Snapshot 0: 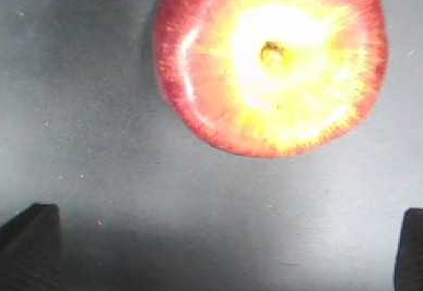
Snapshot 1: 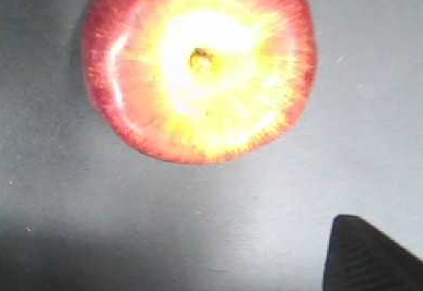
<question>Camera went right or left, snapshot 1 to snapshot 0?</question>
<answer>left</answer>
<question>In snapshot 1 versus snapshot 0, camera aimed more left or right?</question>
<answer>right</answer>
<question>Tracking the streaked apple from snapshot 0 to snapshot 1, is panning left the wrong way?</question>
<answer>no</answer>
